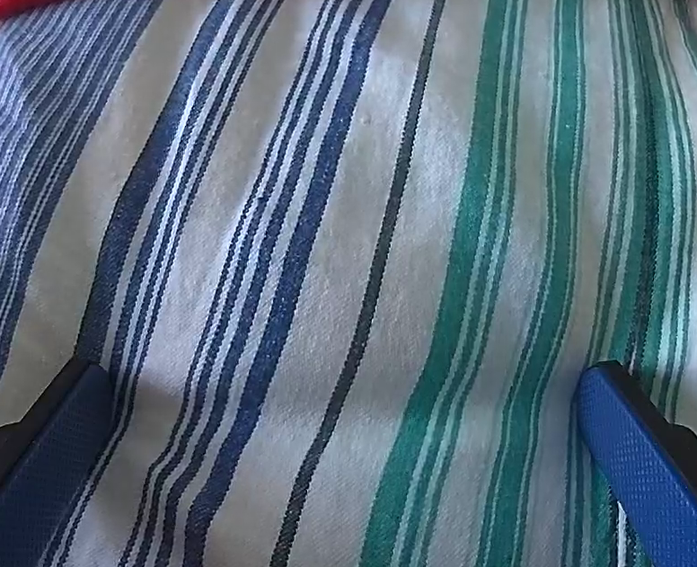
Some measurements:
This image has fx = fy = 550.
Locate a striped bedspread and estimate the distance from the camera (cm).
(x=260, y=241), 10 cm
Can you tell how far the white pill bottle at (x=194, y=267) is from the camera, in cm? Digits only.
white pill bottle not visible
